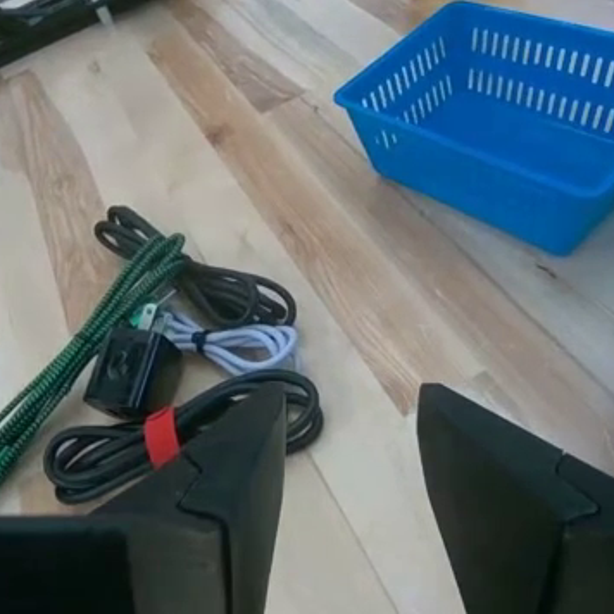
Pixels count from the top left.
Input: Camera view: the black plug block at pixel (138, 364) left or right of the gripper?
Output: My answer: left.
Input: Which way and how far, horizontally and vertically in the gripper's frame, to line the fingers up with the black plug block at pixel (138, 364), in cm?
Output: Move 8.7 cm left and 6.1 cm down.
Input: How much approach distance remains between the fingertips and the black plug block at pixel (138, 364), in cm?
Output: 14.0 cm forward.
